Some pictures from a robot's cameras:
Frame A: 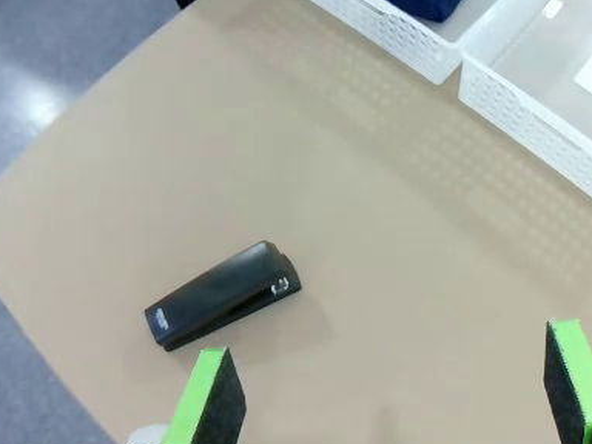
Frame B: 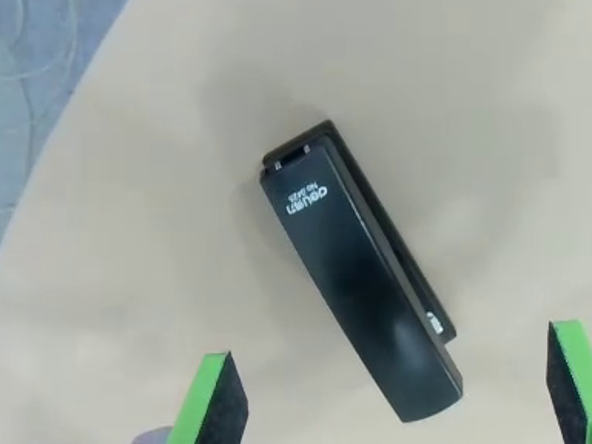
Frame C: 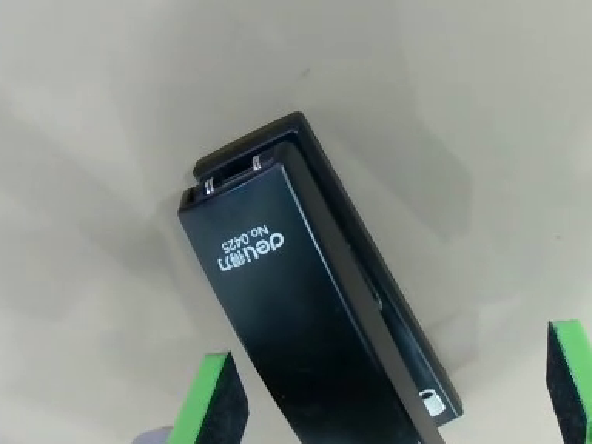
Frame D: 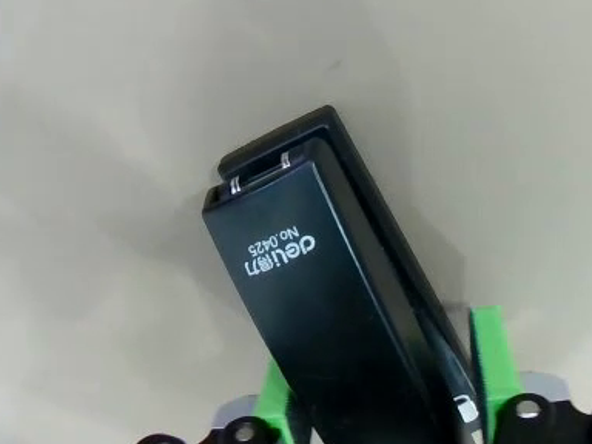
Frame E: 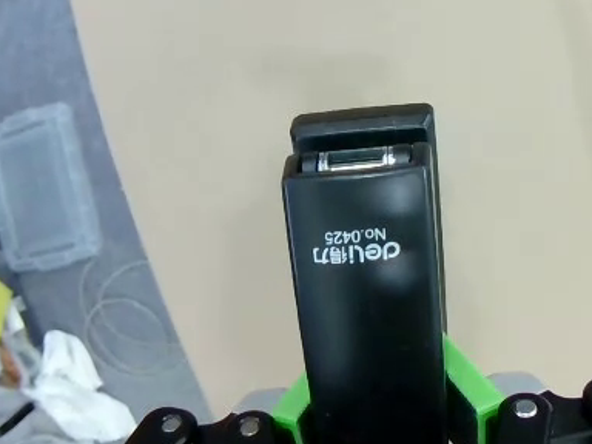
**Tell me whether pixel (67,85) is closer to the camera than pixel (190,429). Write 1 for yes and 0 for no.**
0

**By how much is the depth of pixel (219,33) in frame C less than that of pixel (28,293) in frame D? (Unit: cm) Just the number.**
4.3

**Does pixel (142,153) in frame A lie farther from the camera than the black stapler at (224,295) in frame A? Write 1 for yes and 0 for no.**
1

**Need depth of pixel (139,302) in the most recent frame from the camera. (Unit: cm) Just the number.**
141.7

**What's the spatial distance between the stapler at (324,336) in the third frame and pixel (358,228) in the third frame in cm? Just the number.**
4.0

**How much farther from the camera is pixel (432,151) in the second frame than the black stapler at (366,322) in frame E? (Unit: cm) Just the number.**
11.7

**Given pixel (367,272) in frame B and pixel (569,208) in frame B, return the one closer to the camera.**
pixel (367,272) in frame B

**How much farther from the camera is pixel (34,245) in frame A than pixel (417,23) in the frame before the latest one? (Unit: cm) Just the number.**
35.3

